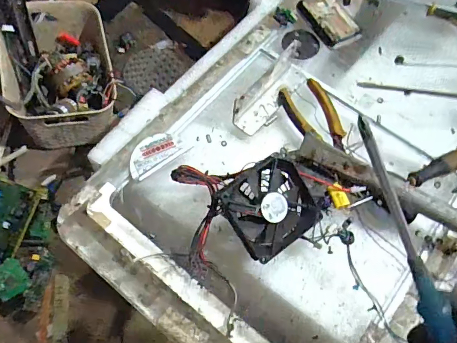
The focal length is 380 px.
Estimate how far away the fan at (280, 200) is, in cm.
43.1
